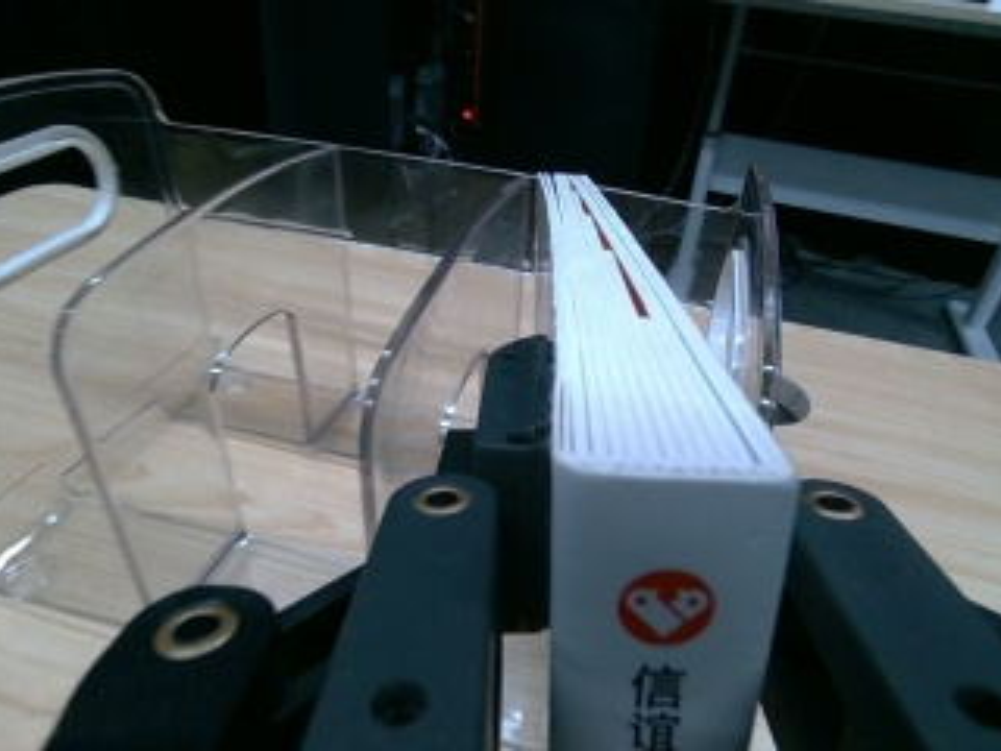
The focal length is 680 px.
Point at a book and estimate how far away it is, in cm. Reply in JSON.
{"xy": [674, 477], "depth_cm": 5.7}
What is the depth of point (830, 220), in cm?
191.7
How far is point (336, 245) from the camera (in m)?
0.275
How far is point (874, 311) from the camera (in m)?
1.837
